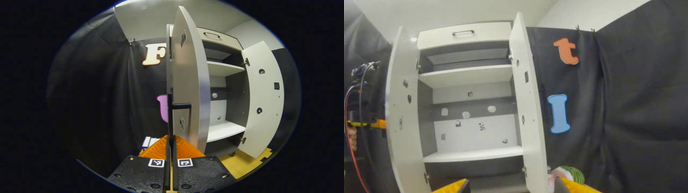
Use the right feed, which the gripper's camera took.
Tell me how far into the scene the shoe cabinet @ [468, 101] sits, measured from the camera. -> Estimated at 957 mm.
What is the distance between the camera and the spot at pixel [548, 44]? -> 1191 mm from the camera.
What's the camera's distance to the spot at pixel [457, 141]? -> The camera is 898 mm from the spot at pixel [457, 141].
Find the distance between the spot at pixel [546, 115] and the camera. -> Depth: 1113 mm.
